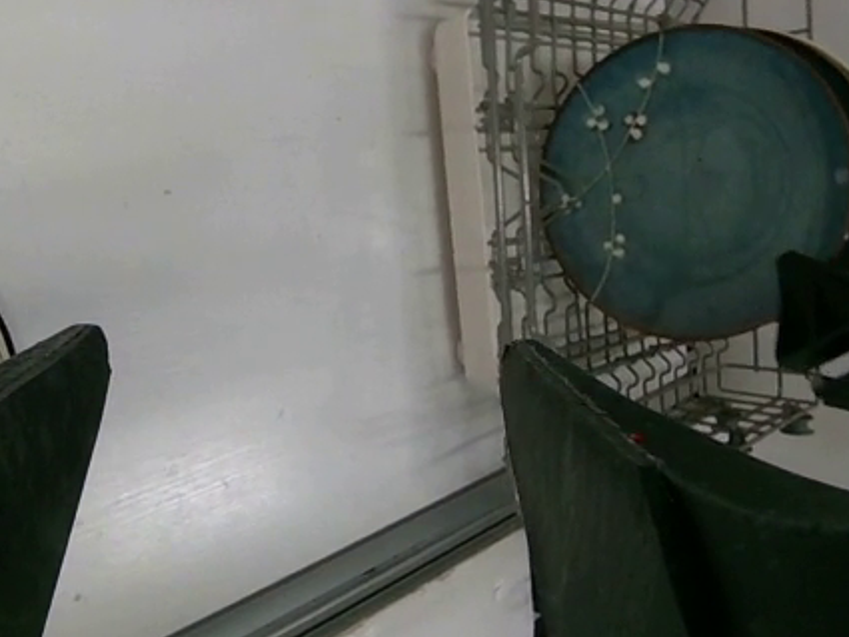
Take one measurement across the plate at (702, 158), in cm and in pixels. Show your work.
True size ~ 21.6 cm
Edge pixels: (581, 292), (813, 67)
Size in the image = sqrt((813 - 581)**2 + (292 - 67)**2) = 323 px
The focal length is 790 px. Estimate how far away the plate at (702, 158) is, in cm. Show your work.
Distance from the camera = focal length * true size / size in the image = 790 * 21.6 / 323 = 52.8 cm
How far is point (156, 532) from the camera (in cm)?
45.3
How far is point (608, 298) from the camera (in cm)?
59.6
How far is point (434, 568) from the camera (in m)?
0.606
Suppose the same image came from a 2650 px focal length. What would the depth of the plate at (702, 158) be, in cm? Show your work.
Distance from the camera = focal length * true size / size in the image = 2650 * 21.6 / 323 = 177.2 cm
